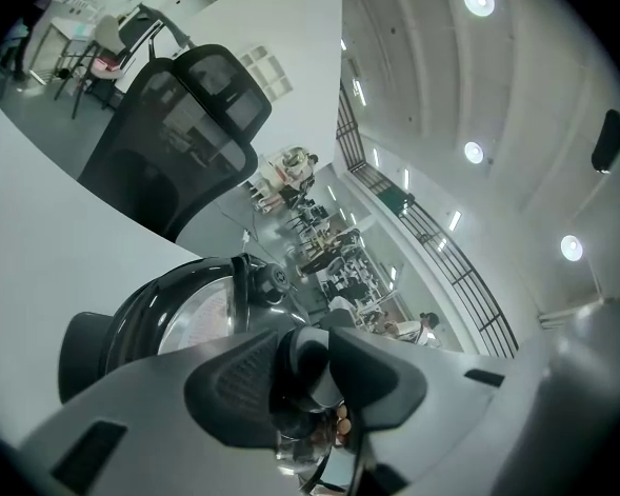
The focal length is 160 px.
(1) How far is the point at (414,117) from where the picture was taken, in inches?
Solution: 170.5
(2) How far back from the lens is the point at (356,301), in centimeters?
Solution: 394.7
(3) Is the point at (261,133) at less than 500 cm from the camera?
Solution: yes
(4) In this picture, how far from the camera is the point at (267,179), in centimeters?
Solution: 322.8
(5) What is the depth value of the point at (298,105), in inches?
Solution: 101.7
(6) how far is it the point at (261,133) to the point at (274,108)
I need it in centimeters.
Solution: 53.8
